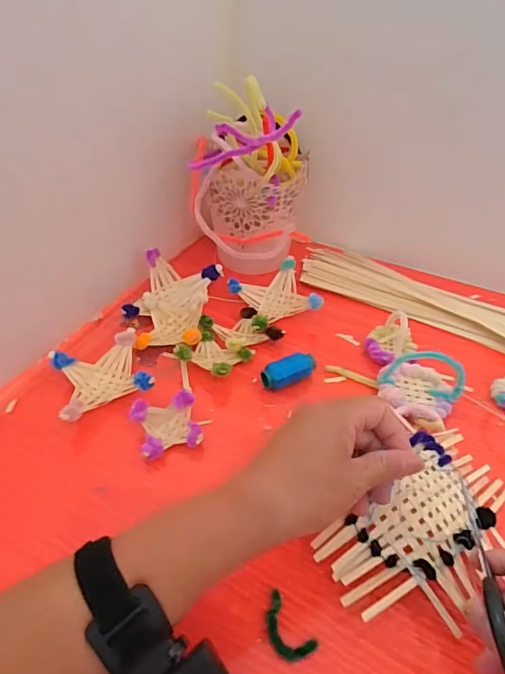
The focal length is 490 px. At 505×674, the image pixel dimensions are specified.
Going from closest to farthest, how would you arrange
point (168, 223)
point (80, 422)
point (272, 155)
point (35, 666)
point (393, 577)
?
point (35, 666), point (393, 577), point (80, 422), point (272, 155), point (168, 223)

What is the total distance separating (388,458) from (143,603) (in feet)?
0.551

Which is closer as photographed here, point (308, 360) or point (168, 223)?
point (308, 360)

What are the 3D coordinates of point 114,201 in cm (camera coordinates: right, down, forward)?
(-16.0, -15.7, 57.2)

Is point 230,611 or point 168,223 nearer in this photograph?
point 230,611

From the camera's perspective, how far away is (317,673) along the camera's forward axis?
313mm

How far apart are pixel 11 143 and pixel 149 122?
166 millimetres

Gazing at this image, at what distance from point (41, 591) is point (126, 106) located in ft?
1.642

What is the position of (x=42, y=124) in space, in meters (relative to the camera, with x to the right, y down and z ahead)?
(-0.213, -0.216, 0.501)

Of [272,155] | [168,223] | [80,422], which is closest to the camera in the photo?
[80,422]

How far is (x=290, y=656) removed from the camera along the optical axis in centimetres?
31.9

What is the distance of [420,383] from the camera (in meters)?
0.488

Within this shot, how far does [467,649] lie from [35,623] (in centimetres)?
26.5

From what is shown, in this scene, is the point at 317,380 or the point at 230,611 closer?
the point at 230,611

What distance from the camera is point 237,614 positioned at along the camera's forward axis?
1.104 ft

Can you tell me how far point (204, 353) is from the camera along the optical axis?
516 mm

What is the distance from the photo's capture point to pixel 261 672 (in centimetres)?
31.2

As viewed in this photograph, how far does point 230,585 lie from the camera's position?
349mm

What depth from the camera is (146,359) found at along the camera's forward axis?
51.4cm

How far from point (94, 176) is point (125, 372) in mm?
228

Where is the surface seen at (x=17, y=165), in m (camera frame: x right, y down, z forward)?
(-0.231, -0.168, 0.486)

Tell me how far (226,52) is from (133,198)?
206 mm

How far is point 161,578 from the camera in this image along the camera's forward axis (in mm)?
261
